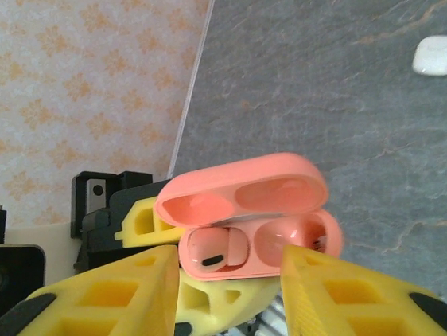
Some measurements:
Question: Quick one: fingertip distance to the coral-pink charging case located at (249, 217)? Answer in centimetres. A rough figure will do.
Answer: About 2 centimetres straight-line.

